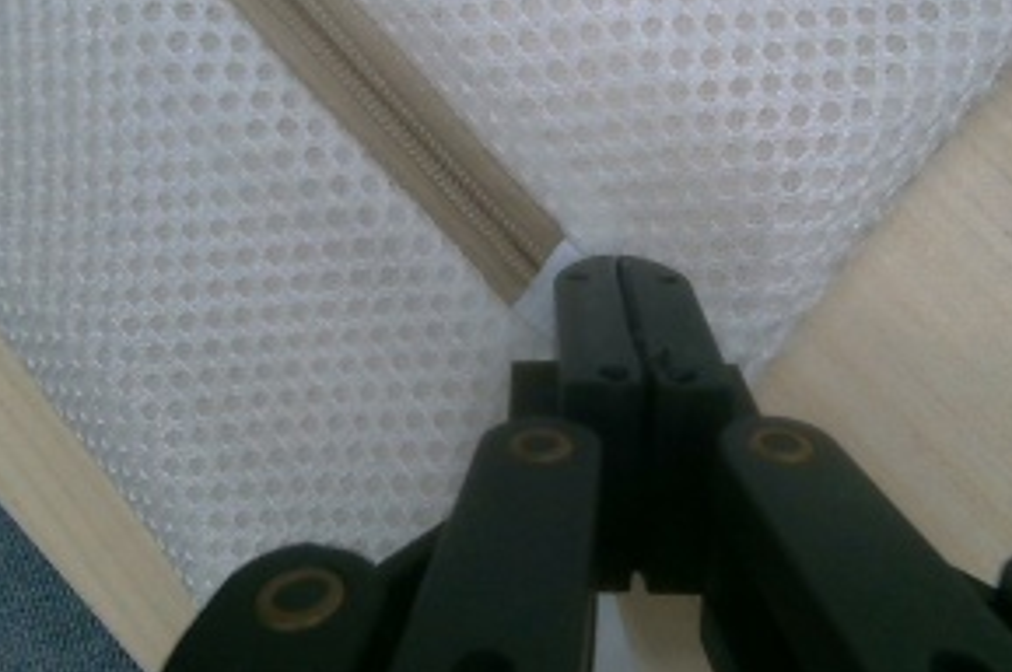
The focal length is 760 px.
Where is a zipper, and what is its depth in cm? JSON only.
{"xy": [334, 64], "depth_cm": 11.3}
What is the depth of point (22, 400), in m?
0.125
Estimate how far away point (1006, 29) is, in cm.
10.2
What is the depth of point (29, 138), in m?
0.117
